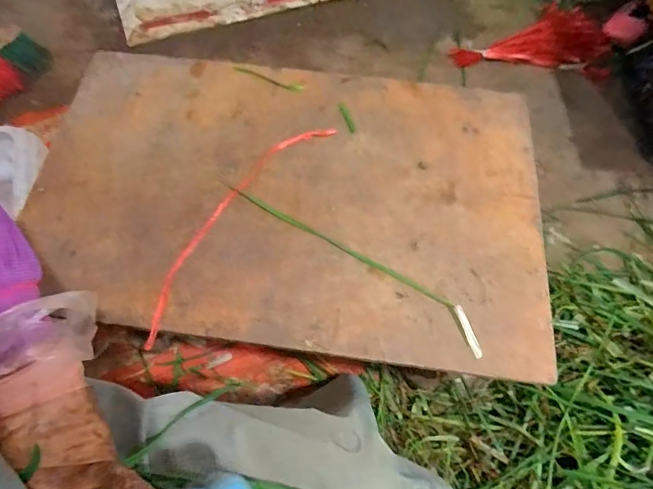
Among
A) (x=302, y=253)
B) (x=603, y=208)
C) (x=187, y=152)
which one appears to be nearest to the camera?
(x=302, y=253)

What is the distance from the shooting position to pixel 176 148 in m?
0.569

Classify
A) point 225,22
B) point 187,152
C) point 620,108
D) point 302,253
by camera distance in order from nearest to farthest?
1. point 302,253
2. point 187,152
3. point 620,108
4. point 225,22

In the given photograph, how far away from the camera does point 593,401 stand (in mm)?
689

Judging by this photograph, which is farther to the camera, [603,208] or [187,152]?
[603,208]

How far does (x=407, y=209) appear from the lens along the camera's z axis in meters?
0.544

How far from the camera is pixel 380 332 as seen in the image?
0.470 meters

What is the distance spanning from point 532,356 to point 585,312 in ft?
1.487

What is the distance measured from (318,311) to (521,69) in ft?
3.287

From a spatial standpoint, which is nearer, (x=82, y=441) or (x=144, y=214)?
(x=82, y=441)

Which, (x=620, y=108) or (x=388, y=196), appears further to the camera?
(x=620, y=108)

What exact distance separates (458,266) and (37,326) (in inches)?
16.41

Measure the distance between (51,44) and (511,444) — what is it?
4.681 feet

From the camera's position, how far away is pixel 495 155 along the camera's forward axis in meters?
0.585

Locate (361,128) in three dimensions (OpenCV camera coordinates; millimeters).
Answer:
(47, -157, 595)

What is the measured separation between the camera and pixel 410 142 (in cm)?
58.7

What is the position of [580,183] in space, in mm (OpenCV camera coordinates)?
(574, -140, 1024)

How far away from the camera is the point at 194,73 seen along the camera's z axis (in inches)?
24.93

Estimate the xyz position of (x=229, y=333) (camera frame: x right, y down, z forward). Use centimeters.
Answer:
(-10.5, 9.5, 46.5)

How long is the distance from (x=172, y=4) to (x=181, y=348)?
109.7 centimetres

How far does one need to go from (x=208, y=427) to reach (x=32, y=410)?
13.2 cm

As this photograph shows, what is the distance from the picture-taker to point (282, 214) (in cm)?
52.8

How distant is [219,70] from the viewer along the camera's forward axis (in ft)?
2.037
